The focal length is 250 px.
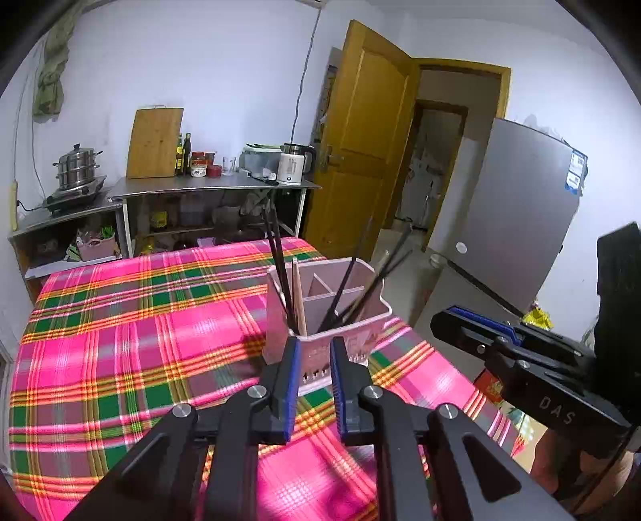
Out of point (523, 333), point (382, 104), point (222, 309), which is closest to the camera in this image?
point (523, 333)

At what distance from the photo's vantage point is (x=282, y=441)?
67mm

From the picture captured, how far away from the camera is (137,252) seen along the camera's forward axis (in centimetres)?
117.4

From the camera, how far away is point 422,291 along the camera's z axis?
6.872 feet

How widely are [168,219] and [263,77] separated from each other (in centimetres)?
113.5

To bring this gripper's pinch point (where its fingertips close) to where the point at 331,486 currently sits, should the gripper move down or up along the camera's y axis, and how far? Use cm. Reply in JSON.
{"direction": "down", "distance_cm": 19.2}

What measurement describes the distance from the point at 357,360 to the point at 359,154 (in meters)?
1.59

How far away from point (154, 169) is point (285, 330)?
1452mm

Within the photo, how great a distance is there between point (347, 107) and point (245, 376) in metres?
1.60

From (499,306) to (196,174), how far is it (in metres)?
1.74

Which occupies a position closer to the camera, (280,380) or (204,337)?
(280,380)

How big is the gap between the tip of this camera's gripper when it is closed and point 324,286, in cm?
19.2

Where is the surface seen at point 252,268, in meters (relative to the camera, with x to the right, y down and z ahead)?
(-0.150, -0.026, 0.552)

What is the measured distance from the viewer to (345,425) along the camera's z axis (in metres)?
0.07

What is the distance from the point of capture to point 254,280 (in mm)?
505

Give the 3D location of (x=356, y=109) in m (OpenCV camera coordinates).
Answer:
(0.258, -1.127, 1.324)

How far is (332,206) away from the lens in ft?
5.52

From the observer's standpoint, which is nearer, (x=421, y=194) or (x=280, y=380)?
(x=280, y=380)

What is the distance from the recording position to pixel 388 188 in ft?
6.33

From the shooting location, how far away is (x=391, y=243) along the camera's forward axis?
9.711 feet

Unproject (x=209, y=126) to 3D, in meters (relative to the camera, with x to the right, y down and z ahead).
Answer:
(-0.684, -0.968, 1.223)

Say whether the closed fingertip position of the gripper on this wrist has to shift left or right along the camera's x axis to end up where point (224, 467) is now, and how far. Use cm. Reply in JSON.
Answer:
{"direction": "left", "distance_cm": 2.4}

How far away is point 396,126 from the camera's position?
1.58 metres

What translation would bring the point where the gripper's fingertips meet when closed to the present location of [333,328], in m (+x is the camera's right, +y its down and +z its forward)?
(0.020, 0.024, 0.167)

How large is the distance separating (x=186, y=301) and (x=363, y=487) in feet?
1.32

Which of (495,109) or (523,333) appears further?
(495,109)

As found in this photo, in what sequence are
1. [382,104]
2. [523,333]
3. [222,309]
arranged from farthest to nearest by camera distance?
[382,104]
[222,309]
[523,333]
